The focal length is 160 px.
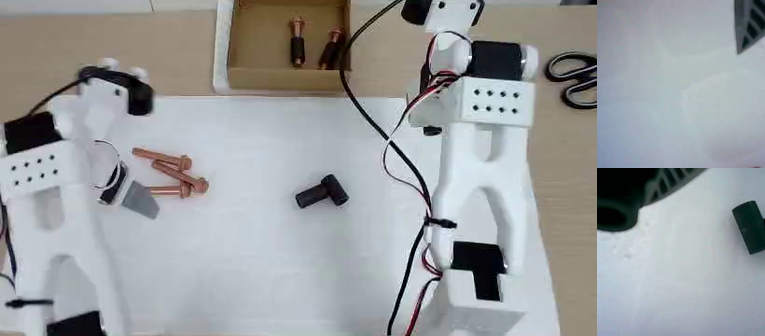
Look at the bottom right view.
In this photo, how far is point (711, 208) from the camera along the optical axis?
23.9cm

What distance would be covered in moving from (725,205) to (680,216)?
0.068 meters

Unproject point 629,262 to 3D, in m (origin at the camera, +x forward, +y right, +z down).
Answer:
(0.250, -0.081, 0.017)

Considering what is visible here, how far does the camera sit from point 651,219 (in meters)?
0.241

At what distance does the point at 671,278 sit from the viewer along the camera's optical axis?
25.4cm

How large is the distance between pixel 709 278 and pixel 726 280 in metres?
0.026

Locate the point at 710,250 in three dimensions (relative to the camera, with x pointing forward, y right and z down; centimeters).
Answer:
(24.9, 4.6, -0.3)

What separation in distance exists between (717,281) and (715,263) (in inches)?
1.11

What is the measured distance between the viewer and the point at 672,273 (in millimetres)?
253

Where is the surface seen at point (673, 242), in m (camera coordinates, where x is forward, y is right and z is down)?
(0.247, -0.012, -0.015)

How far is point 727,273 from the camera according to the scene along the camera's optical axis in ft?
0.827

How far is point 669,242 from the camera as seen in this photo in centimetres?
24.7

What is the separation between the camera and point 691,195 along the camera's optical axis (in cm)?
23.6

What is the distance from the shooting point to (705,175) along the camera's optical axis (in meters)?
0.230

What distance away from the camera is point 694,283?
0.255 meters

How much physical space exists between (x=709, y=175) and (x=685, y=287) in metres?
0.173

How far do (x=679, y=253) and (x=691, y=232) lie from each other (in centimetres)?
3.7

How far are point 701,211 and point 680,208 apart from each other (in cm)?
3.1
